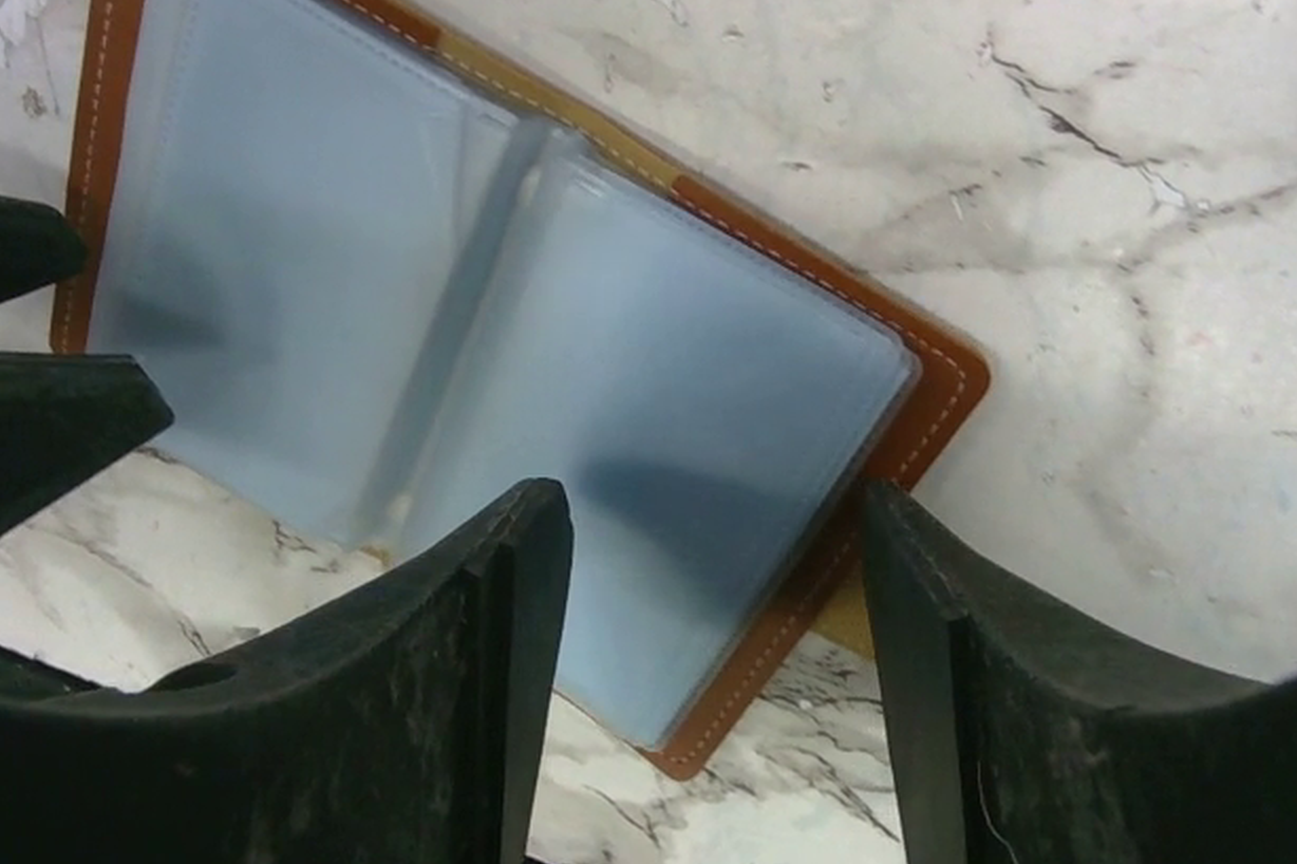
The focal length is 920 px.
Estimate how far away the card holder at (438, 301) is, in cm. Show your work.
Physical size ≈ 16.3 cm
Opposite edges: (83, 85), (841, 573)
Apparent size = √((841 - 83)² + (573 - 85)²) = 902 px
Distance = focal length · physical size / apparent size = 920 · 16.3 / 902 = 16.6 cm
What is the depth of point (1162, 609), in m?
0.155
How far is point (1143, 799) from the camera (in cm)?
5.0
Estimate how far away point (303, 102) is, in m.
0.148
